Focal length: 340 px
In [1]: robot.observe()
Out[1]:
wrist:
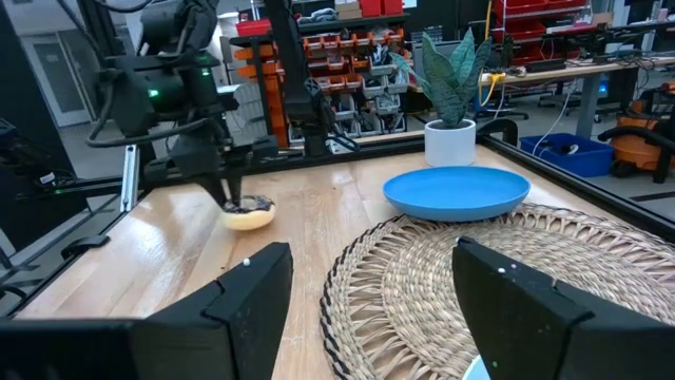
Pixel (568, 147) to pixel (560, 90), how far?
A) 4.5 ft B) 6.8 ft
B)
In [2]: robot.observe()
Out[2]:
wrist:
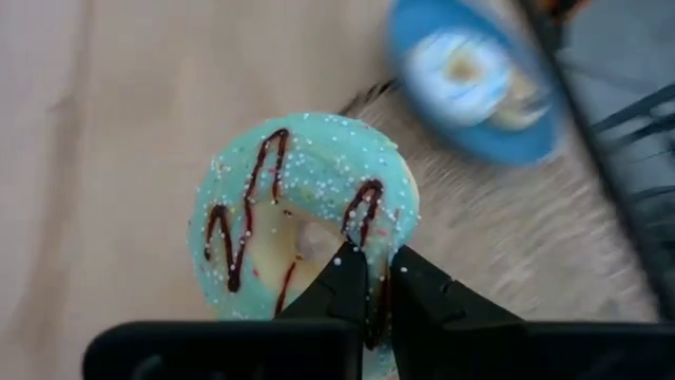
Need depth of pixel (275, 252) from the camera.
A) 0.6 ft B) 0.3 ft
B)
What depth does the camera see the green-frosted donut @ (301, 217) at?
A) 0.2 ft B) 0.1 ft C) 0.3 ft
C)
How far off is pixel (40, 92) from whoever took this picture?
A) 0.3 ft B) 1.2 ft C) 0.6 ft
C)
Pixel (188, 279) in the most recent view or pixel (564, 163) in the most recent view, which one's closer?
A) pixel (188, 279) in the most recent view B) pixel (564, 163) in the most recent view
A)
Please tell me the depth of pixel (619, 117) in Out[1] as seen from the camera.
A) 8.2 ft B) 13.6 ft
A)
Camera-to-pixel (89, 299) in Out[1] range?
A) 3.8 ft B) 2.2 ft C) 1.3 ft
C)
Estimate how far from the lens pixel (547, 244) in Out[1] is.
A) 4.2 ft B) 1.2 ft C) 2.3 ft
B)
